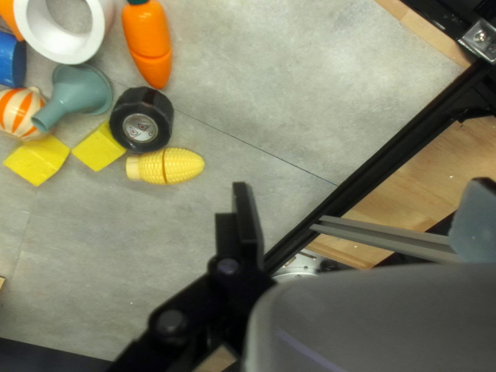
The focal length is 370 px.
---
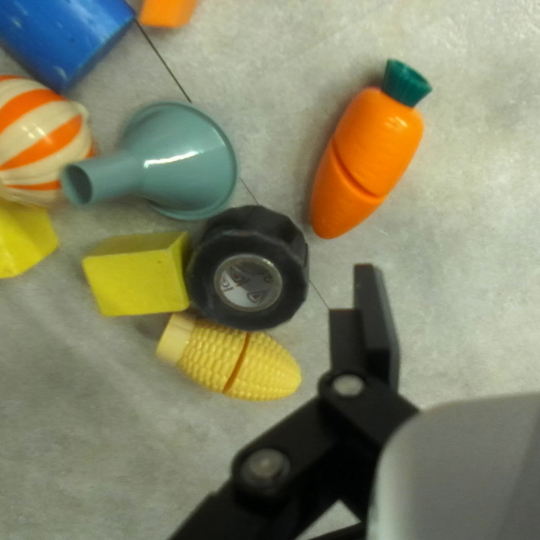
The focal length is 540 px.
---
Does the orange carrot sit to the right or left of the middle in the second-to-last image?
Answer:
Left
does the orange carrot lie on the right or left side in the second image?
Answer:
Right
